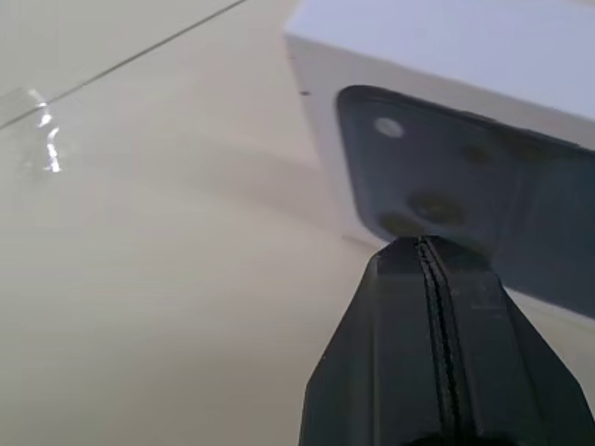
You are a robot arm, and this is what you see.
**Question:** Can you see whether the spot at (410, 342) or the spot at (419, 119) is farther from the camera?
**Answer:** spot at (419, 119)

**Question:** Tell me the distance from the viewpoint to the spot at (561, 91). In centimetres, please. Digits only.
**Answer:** 9.2

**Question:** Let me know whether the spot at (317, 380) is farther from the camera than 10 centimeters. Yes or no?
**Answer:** no

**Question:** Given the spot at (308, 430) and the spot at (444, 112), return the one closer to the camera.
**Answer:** spot at (308, 430)

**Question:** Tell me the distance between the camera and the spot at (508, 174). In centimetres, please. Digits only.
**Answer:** 10.9

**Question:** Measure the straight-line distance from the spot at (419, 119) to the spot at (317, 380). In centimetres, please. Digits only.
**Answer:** 5.8

